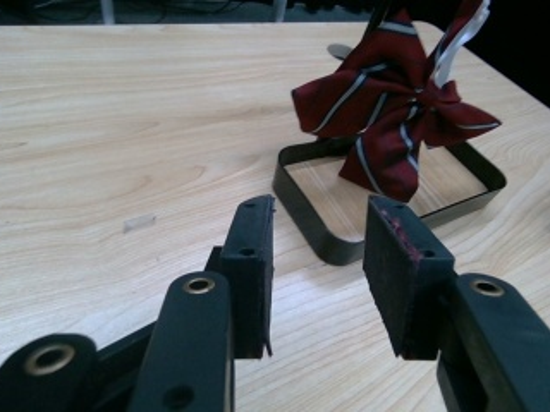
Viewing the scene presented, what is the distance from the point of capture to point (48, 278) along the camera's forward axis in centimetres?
21.9

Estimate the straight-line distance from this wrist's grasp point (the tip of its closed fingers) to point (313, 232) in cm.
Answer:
15.1

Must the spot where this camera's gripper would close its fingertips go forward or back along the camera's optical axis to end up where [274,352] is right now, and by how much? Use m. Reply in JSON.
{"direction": "forward", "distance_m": 0.104}

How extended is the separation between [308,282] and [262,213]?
0.168 meters

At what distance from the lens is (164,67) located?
380 millimetres

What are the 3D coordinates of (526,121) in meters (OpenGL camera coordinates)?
(0.329, 0.111, -0.475)

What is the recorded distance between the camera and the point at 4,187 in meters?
0.251

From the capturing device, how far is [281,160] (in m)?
0.284

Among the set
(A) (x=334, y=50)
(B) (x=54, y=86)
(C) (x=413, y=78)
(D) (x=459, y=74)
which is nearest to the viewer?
(C) (x=413, y=78)

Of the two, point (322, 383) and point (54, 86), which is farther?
point (54, 86)

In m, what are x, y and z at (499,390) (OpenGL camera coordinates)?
(0.031, -0.026, -0.050)

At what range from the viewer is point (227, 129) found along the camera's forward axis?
33.8 centimetres

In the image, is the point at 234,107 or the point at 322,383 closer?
the point at 322,383

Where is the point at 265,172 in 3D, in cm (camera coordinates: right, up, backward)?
(-0.8, 2.8, -31.2)

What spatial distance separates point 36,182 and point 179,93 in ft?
0.501

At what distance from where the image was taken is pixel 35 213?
0.800 ft

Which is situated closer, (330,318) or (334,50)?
(330,318)

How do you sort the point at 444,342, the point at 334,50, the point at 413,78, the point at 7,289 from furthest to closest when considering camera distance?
1. the point at 334,50
2. the point at 413,78
3. the point at 7,289
4. the point at 444,342

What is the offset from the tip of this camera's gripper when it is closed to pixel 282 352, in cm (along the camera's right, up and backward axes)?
(-0.8, -7.9, -10.5)

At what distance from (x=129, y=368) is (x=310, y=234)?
0.209 m

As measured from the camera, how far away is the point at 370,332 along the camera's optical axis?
0.238 metres

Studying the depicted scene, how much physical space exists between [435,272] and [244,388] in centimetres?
16.3

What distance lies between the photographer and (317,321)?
0.236 m

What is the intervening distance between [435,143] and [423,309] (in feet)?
0.832

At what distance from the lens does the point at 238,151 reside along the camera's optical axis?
0.322 m

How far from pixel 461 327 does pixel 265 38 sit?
46.6 cm

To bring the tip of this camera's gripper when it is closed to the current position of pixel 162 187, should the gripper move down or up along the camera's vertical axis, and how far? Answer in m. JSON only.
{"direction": "up", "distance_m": 0.021}
